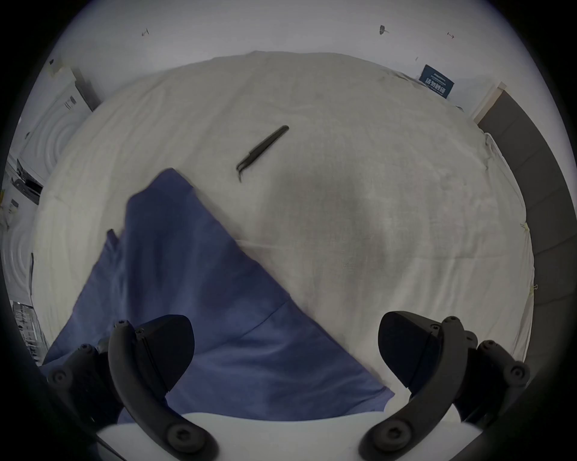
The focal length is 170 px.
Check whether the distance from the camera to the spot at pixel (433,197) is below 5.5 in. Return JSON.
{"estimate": false}
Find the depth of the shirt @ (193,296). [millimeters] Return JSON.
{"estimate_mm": 125}
